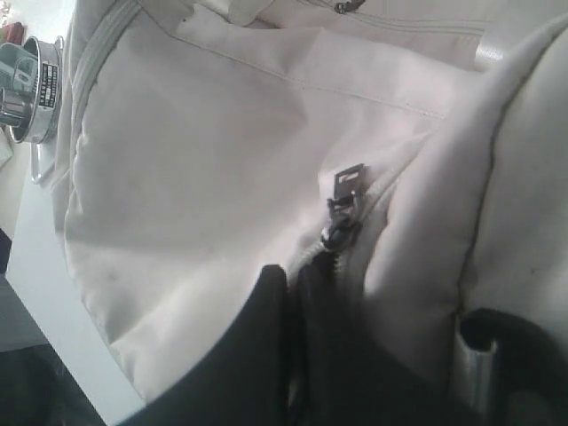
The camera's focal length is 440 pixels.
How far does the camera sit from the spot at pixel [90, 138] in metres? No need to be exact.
Its depth is about 0.32 metres.

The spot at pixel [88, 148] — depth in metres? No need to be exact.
It's about 0.32 metres away.

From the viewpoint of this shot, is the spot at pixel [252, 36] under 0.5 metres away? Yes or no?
yes

